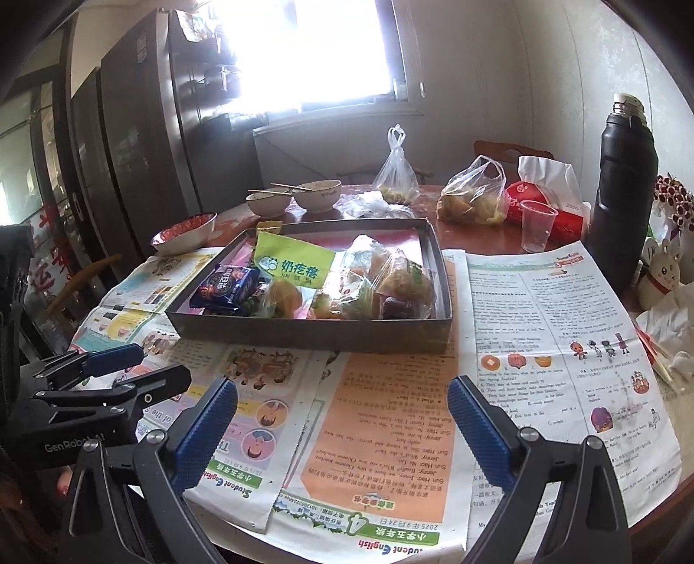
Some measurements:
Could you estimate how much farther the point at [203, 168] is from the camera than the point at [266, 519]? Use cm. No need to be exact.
Approximately 78 cm.
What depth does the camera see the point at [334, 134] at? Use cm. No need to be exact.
Approximately 120 cm.
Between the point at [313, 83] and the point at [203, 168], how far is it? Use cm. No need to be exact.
Approximately 79 cm.
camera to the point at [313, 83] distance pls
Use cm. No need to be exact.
Approximately 109 cm.
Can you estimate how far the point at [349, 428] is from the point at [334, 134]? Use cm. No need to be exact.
Approximately 141 cm.
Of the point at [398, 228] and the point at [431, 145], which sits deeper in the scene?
The point at [431, 145].
